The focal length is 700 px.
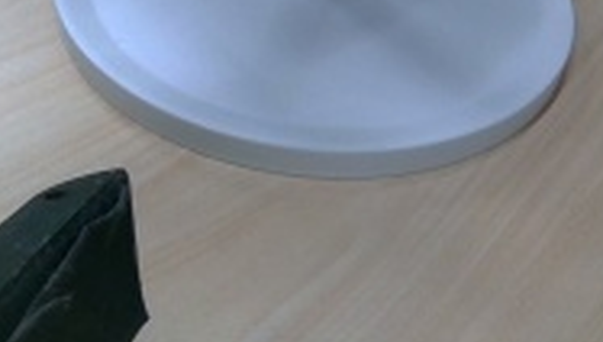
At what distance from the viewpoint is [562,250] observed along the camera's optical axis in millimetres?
213

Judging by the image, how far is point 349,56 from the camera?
25.0 centimetres

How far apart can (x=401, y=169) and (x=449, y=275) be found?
40mm

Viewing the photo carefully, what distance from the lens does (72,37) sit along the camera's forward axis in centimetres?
24.5

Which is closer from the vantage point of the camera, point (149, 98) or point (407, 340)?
point (407, 340)

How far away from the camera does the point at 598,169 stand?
23.7 cm

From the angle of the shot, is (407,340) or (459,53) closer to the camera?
(407,340)

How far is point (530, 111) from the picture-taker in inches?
9.61

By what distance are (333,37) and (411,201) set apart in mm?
72

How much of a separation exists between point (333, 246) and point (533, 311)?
6.1cm

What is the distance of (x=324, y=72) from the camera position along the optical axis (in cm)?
24.4

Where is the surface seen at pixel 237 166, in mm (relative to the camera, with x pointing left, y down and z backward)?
(20, -2, -227)

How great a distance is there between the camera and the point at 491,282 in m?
0.203

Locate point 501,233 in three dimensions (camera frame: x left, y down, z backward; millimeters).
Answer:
(-63, 20, -216)

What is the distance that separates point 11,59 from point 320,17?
0.365ft

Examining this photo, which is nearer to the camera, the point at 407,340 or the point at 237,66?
the point at 407,340

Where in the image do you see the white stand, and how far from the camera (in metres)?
[311, 17], 0.263 metres

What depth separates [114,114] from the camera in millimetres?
238
